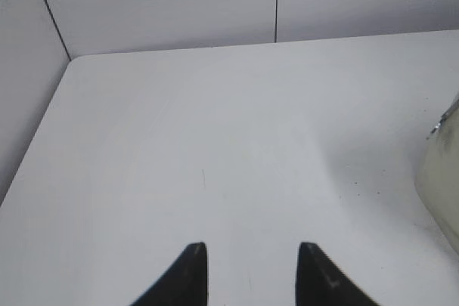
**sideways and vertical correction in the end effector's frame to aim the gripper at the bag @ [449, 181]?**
right: 20.0 centimetres; down: 6.8 centimetres

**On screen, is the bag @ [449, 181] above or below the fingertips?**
above

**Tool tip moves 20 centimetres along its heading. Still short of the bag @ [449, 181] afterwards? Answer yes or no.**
yes

